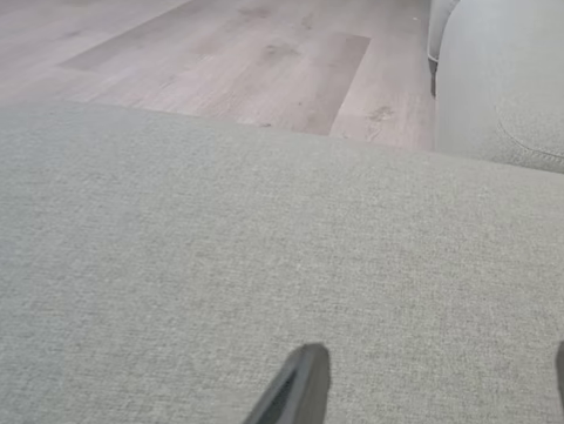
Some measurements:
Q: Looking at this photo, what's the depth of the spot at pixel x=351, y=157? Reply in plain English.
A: 42.8 cm, roughly.
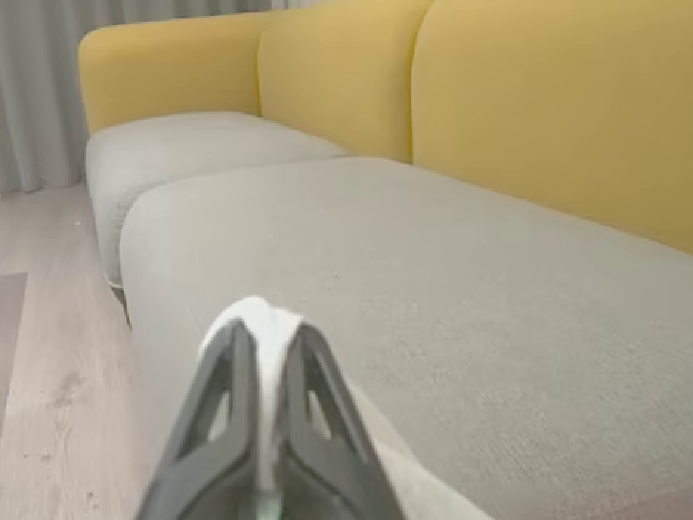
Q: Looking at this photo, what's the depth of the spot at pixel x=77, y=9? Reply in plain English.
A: 308.7 cm, roughly.
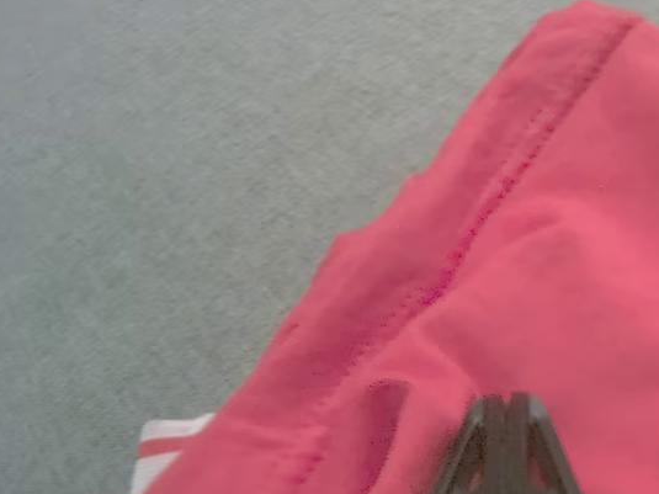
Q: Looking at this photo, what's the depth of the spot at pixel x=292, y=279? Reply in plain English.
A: 17.4 cm, roughly.
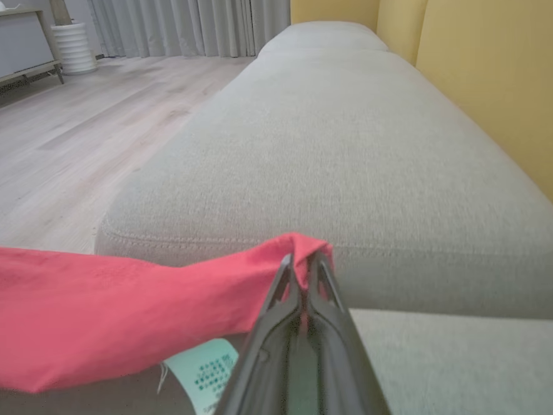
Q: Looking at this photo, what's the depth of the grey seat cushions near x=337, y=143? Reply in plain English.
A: 40.8 cm, roughly.
